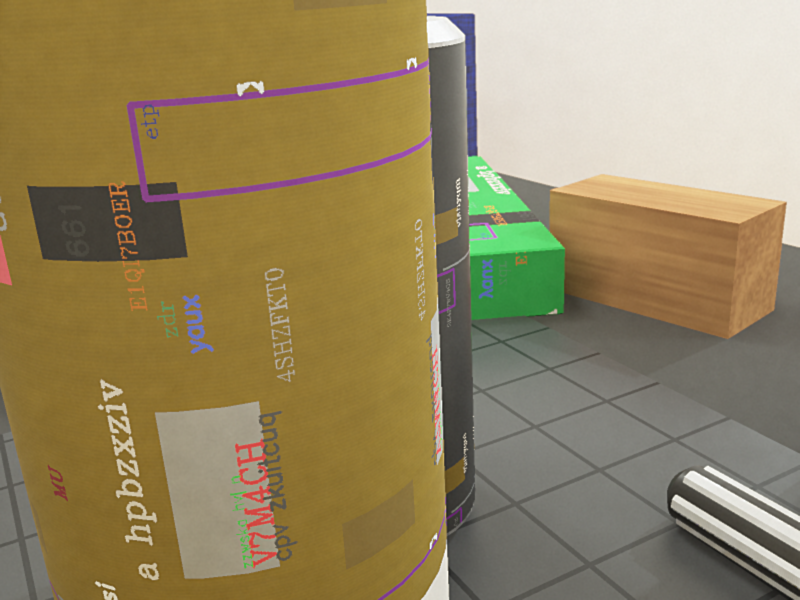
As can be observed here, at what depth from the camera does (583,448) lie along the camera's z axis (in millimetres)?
264

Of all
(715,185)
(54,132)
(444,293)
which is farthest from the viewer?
(715,185)

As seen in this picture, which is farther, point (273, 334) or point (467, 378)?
point (467, 378)

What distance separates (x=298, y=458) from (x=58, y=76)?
0.060m

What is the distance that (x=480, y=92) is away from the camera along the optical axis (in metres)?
2.700

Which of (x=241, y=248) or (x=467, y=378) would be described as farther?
(x=467, y=378)

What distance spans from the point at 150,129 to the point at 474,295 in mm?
273

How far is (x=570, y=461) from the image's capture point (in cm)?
25.8

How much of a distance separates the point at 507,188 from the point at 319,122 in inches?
14.43

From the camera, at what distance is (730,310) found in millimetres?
333

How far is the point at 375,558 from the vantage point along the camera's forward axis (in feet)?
0.437

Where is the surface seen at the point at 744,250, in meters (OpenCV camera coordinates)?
(0.137, -0.020, 0.329)

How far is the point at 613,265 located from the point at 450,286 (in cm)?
19.2

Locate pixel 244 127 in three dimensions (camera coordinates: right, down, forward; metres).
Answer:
(-0.019, -0.021, 0.101)

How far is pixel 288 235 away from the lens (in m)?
0.108

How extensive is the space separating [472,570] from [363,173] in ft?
0.442

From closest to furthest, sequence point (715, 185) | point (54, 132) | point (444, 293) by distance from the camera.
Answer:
point (54, 132), point (444, 293), point (715, 185)

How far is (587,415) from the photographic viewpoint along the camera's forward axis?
284 millimetres

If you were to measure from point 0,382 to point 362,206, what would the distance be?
0.065m

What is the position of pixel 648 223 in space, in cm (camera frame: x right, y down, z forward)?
(10.6, -3.2, 35.0)

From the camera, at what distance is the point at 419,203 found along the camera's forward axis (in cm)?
12.7

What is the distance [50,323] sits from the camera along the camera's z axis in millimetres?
111

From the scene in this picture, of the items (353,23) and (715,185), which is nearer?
(353,23)
